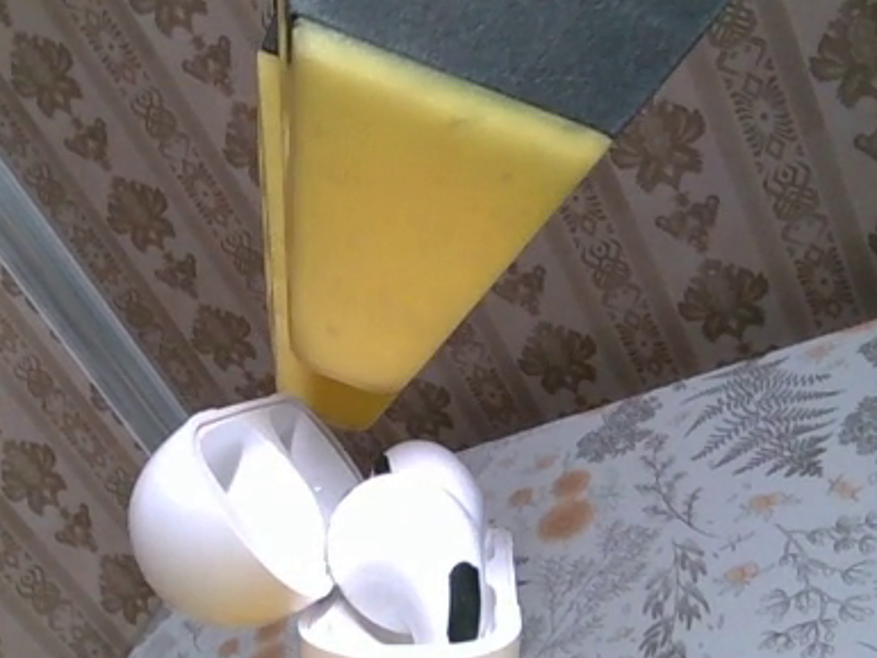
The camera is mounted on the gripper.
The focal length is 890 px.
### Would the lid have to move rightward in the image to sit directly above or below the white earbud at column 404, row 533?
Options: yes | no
yes

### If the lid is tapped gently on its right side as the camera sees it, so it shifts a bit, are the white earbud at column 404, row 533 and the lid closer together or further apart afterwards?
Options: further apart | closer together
further apart

